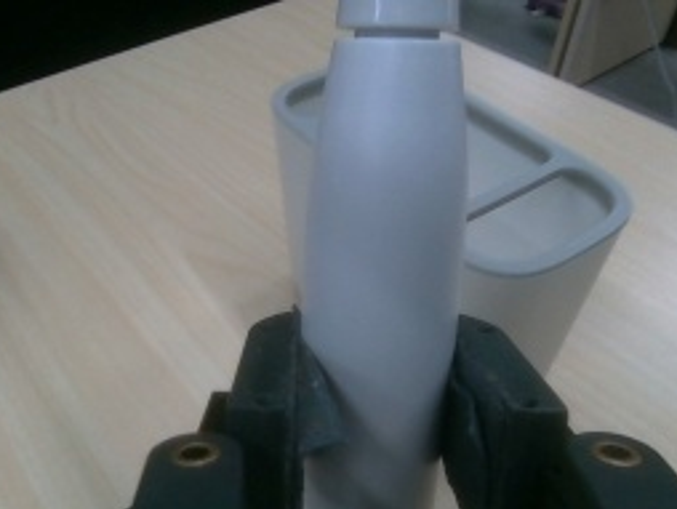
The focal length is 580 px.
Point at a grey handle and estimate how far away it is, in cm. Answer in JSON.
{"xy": [385, 254], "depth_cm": 7.9}
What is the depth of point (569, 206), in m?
0.220
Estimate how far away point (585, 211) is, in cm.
21.8
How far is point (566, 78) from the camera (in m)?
1.634
